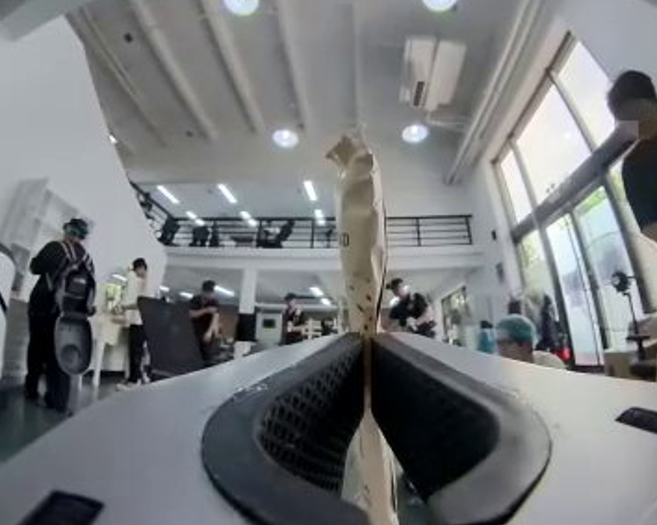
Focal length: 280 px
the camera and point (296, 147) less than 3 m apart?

no

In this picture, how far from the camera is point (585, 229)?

around 2.85 m

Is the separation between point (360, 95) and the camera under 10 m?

yes

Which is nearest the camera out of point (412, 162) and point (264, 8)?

point (264, 8)

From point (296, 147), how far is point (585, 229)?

around 5.80 m

